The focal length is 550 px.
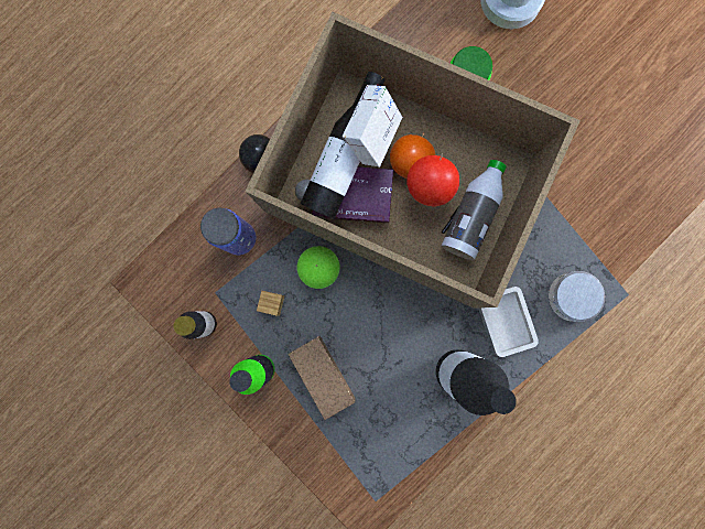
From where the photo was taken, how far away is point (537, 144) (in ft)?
3.026

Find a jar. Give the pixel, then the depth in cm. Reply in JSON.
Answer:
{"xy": [227, 231], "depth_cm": 82.4}

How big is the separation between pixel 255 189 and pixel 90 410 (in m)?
1.253

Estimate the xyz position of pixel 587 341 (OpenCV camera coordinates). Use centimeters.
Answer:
(72.6, 23.6, 169.5)

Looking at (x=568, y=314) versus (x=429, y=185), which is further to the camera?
(x=568, y=314)

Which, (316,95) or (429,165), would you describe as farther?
(316,95)

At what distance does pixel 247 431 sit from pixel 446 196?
1142 millimetres

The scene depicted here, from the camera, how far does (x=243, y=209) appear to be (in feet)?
3.189

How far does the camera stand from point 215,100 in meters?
1.775

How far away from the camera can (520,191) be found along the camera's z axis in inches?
37.45

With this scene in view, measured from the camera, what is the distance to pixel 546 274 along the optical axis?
0.954 meters

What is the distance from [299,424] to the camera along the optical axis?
0.940 m

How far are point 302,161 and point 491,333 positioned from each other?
0.443 m

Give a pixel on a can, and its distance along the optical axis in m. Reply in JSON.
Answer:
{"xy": [576, 297], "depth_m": 0.915}

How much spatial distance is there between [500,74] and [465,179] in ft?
0.666

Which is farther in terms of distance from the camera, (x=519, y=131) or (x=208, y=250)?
(x=208, y=250)

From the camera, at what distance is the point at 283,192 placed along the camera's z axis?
0.969 m

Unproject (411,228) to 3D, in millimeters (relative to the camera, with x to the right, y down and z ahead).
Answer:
(103, -63, 961)

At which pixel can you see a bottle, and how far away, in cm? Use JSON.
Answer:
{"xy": [476, 213], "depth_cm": 89.8}

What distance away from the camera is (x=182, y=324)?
84.4 centimetres
